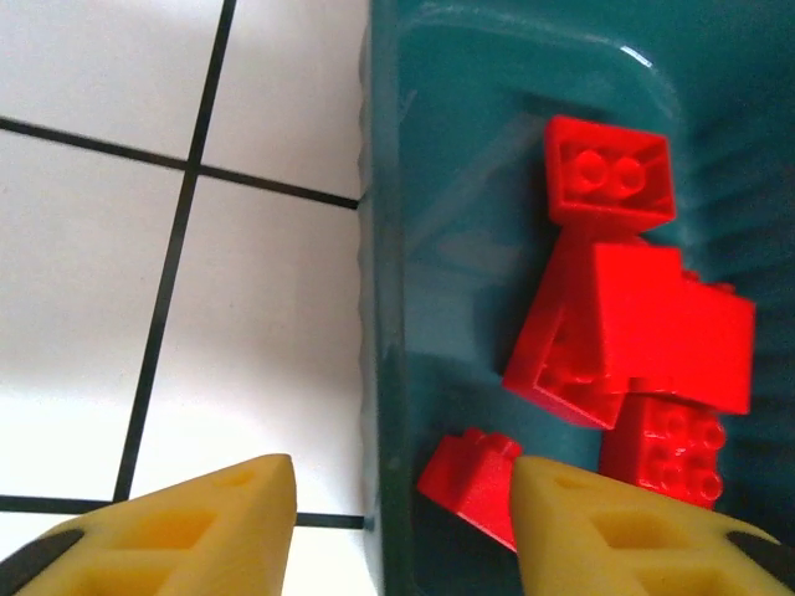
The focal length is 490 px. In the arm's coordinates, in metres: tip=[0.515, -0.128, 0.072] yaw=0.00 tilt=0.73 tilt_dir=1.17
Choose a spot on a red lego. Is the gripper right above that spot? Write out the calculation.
Red lego: pixel (465, 478)
Where the gripper would land: (402, 479)
Error right in the picture: about 0.029 m
Error up in the picture: about -0.006 m
Picture right, in the arm's axes = (cos(yaw), sin(yaw)) = (cos(0.00), sin(0.00)) = (1.000, 0.000)
Picture up, in the arm's axes = (-sin(yaw), cos(yaw)) = (0.000, 1.000)
Move = error right * picture right + error up * picture up = 0.029 * (1.000, 0.000) + (-0.006) * (0.000, 1.000) = (0.029, -0.006) m
Goal = tip + move = (0.515, -0.128) + (0.029, -0.006) = (0.544, -0.134) m
Length of the move = sqrt(0.029^2 + (-0.006)^2) = 0.030 m
Lined up (within 0.02 m)? 0.030 >= 0.02, so no
